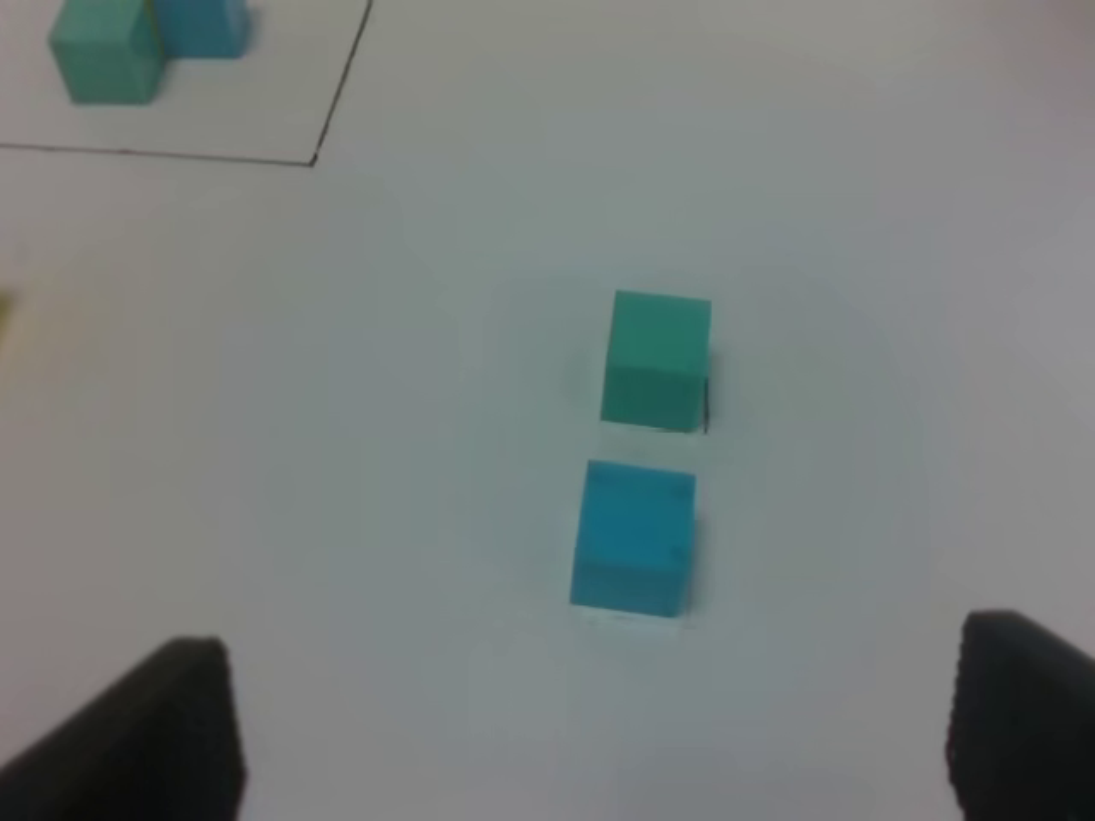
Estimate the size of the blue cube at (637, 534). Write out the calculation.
Physical span: about 5.3 cm
Edge pixels: (627, 611), (646, 467)
Span in the image = sqrt((646 - 627)^2 + (611 - 467)^2) = 145 px
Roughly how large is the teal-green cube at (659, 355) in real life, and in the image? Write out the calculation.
Physical span: about 5.3 cm
Edge pixels: (651, 426), (666, 296)
Span in the image = sqrt((666 - 651)^2 + (426 - 296)^2) = 131 px
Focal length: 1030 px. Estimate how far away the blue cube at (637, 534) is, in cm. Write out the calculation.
Depth = focal length * physical span / span in the image = 1030 * 5.3 / 145 = 37.6 cm
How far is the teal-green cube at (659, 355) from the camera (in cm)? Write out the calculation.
Depth = focal length * physical span / span in the image = 1030 * 5.3 / 131 = 41.7 cm
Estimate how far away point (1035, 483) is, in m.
0.41
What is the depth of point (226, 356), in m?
0.45
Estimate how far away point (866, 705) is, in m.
0.36
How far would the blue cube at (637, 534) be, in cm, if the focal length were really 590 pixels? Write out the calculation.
Depth = focal length * physical span / span in the image = 590 * 5.3 / 145 = 21.6 cm
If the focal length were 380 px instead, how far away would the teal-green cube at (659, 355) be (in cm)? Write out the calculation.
Depth = focal length * physical span / span in the image = 380 * 5.3 / 131 = 15.4 cm
